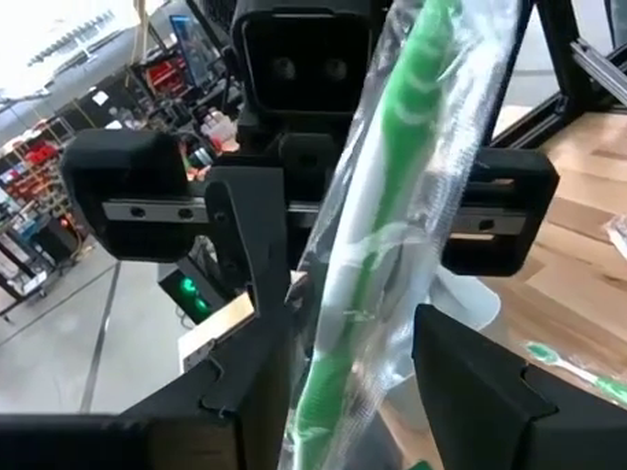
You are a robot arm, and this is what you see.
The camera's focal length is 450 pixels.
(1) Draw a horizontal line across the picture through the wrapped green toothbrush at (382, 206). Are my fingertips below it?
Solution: Yes
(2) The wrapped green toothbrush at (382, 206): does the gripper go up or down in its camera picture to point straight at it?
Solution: Up
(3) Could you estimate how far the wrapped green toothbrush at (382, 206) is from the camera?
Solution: 11 cm
